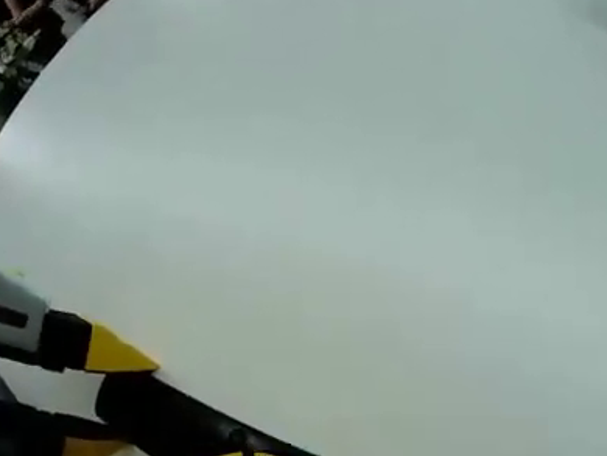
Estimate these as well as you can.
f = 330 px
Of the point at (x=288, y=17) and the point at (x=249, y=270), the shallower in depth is the point at (x=249, y=270).
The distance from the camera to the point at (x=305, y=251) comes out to 16.4cm.
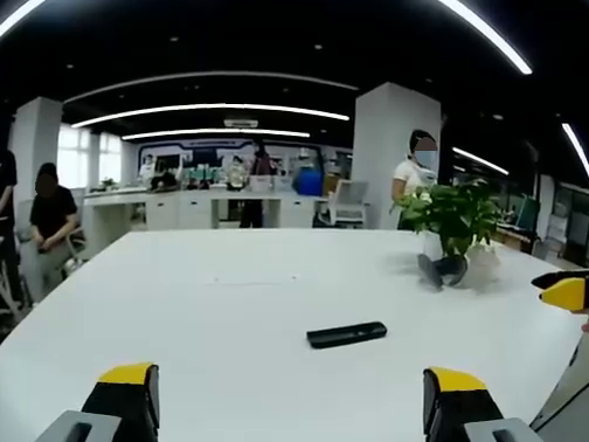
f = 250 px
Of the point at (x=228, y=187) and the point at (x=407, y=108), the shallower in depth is the point at (x=407, y=108).
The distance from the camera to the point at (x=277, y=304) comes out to 50.6cm.
